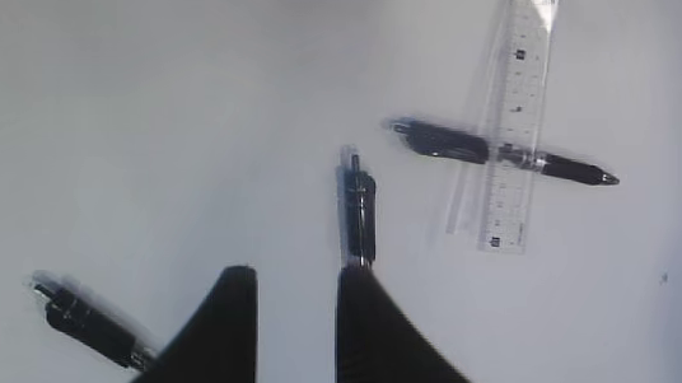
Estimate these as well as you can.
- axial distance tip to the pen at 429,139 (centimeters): 19.9
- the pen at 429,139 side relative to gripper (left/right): right
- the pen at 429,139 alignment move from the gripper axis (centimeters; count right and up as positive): (6.9, -3.8)
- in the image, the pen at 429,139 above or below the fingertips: above
